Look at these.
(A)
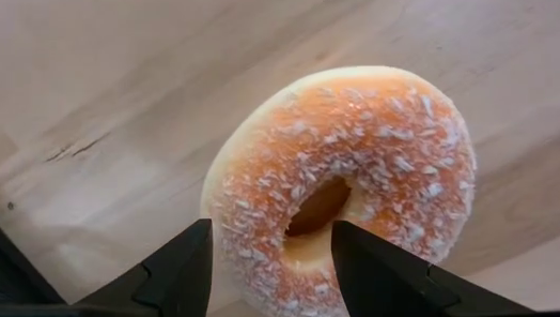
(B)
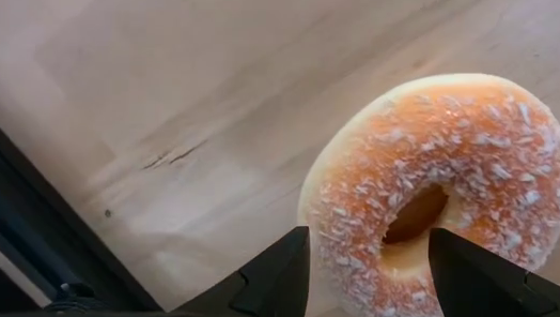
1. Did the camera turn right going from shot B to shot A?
yes
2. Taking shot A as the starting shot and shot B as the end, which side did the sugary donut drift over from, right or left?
left
